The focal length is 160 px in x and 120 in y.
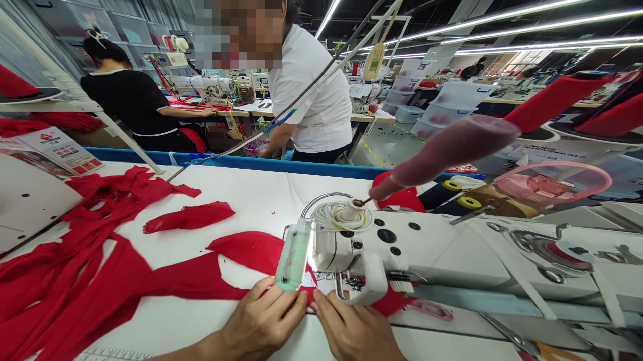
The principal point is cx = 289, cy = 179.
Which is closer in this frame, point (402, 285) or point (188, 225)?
point (402, 285)

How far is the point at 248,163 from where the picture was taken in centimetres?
67.9

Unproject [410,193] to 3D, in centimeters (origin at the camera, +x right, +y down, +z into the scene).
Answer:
(30.9, 4.6, 40.4)

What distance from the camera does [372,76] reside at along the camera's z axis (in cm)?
122.2

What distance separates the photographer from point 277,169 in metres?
0.688

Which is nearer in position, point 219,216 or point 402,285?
point 402,285

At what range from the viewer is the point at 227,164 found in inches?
26.04

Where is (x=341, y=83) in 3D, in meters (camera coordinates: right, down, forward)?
(0.178, -0.435, 0.538)

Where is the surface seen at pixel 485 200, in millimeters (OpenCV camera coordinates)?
(535, 75, 431)

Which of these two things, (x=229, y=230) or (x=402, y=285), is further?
(x=229, y=230)

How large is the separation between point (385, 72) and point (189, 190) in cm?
169.6

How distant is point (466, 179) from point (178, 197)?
89.4 centimetres

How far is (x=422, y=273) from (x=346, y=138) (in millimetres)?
692

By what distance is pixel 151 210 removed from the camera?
40.3 cm

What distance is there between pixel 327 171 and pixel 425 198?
329mm

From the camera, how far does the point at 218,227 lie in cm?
36.3

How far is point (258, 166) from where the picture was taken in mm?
687

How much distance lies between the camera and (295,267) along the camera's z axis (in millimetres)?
157

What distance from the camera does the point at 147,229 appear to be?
1.059ft

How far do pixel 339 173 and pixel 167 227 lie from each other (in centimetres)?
58.9

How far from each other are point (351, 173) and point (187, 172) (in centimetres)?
61.3
